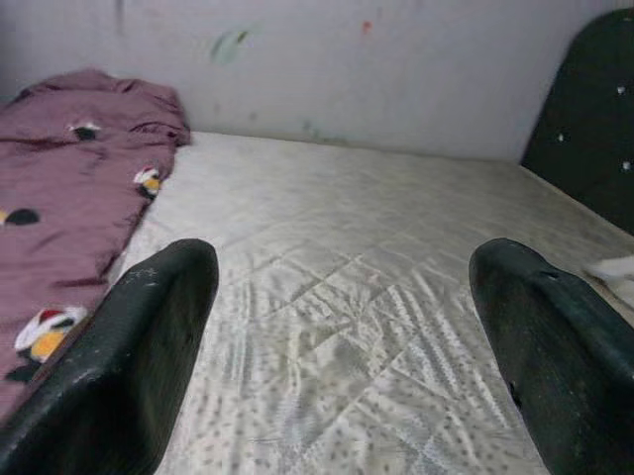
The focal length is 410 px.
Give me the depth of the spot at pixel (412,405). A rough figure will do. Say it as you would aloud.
Fifty-two centimetres.
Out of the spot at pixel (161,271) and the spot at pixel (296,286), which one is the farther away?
The spot at pixel (296,286).
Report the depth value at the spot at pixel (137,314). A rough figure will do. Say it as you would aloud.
Six centimetres.
